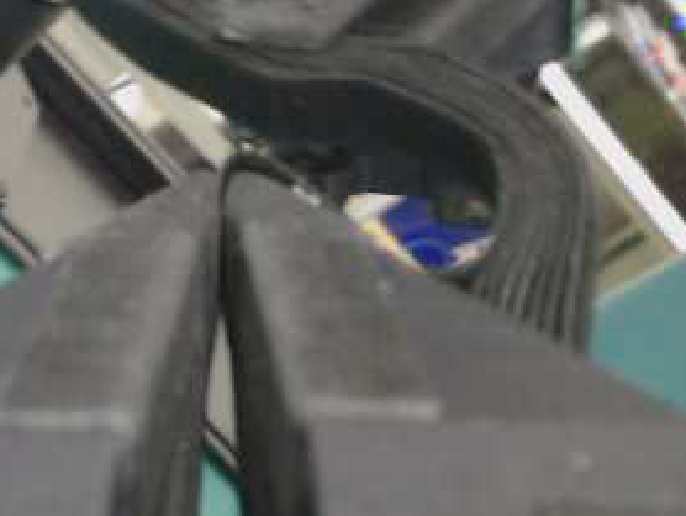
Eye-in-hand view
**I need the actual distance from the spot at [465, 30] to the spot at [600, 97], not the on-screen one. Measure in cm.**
306.7cm or so.

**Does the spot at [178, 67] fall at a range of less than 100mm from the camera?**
no

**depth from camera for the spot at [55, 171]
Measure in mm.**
Depth: 771mm.

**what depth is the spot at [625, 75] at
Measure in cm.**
About 317.8cm from the camera.

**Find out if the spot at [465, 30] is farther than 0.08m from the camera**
yes

